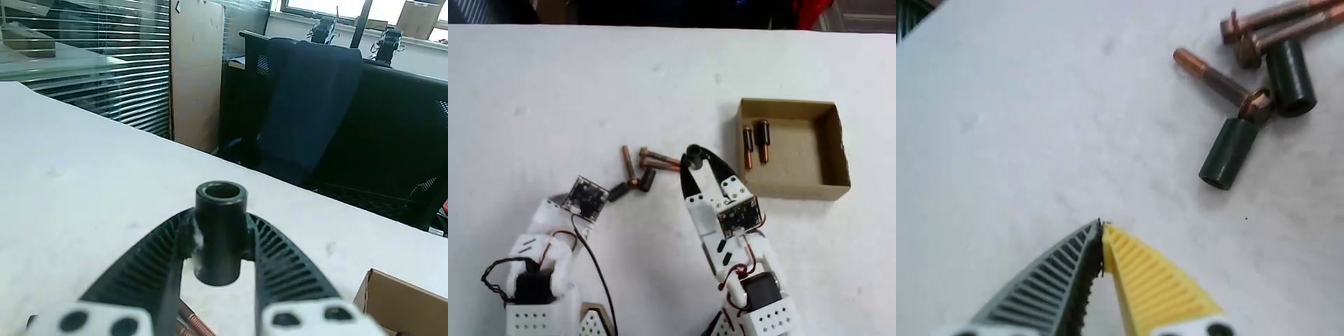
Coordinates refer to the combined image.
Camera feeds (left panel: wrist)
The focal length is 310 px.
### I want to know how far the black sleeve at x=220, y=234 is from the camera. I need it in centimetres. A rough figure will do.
12 centimetres.

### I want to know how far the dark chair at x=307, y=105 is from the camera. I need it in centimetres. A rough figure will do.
58 centimetres.

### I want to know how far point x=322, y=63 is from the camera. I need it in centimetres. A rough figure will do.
55 centimetres.

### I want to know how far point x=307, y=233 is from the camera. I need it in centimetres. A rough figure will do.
42 centimetres.

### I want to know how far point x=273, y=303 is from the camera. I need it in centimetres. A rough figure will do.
8 centimetres.

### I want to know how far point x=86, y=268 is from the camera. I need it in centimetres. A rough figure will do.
30 centimetres.

